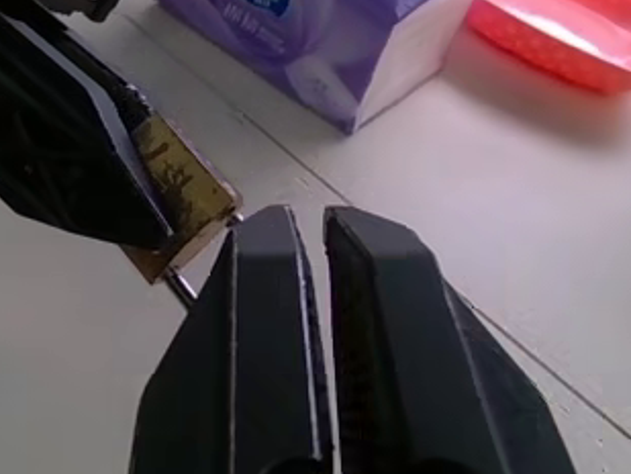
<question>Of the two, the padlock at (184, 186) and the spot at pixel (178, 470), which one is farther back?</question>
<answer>The farther one is the padlock at (184, 186).</answer>
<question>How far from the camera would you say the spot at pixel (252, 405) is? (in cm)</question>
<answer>Estimated at 6.4 cm.</answer>
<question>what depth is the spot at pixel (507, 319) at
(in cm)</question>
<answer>It's roughly 32.7 cm from the lens.</answer>
